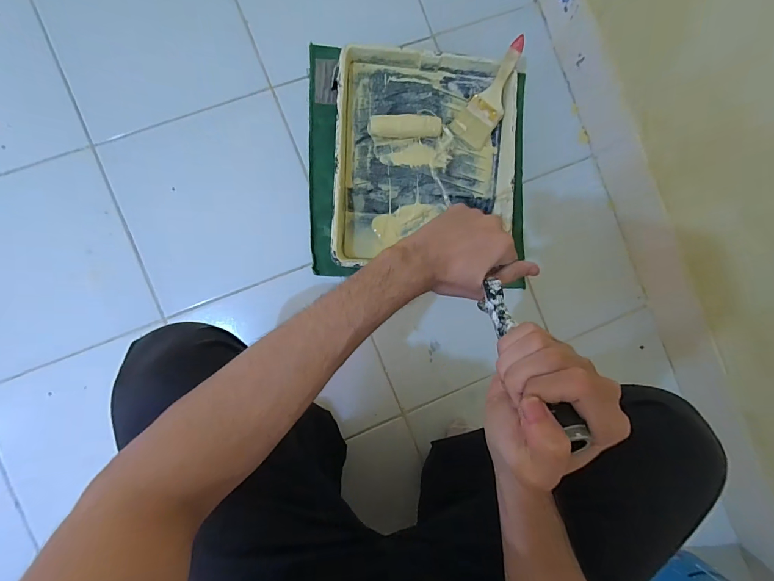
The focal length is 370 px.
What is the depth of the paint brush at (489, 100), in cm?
58.7
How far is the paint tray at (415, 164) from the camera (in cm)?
60.3
